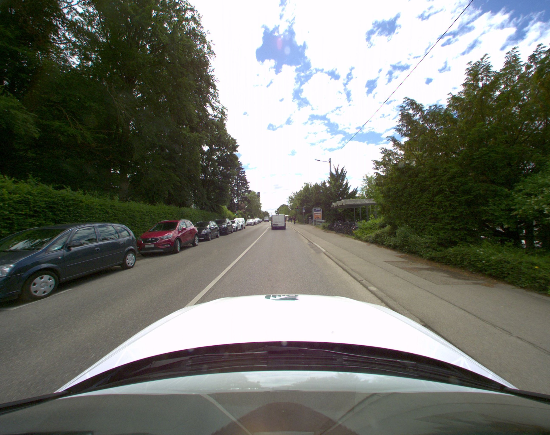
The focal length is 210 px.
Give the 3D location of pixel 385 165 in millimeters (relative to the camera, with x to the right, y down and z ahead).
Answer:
(4598, -2140, 8848)

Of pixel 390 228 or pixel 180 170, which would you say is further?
pixel 180 170

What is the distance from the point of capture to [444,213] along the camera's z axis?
6.14 m

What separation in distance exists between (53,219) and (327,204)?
22061 mm

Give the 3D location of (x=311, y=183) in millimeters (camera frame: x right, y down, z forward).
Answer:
(7550, -7496, 47269)

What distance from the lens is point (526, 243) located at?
5.23m

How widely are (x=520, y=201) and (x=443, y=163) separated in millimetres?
2239

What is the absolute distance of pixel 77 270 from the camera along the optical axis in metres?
5.22

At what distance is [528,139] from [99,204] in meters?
16.5

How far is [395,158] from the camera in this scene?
7.97 m

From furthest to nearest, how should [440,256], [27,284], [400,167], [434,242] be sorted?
[400,167]
[434,242]
[440,256]
[27,284]

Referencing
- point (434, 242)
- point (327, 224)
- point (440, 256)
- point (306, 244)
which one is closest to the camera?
point (440, 256)

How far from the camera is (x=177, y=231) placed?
10.3m

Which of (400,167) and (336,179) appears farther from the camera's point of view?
(336,179)

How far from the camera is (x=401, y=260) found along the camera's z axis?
664 cm

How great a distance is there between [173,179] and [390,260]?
18.7 m

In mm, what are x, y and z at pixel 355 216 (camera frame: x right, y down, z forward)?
(7395, 16, 19946)

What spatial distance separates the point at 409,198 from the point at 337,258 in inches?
132

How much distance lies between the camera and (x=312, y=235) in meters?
16.1

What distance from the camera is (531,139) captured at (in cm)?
556

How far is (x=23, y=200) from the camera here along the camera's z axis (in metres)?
7.09

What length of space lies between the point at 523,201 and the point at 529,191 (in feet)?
0.77

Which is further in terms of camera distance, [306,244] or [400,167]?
[306,244]
